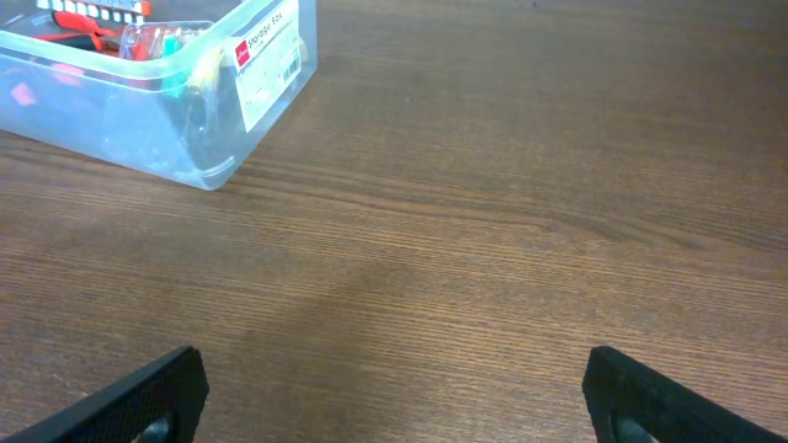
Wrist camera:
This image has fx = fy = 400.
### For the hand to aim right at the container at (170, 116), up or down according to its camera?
Up

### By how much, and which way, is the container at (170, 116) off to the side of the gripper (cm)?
Left 11cm

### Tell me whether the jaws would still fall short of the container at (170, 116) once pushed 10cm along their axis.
Yes

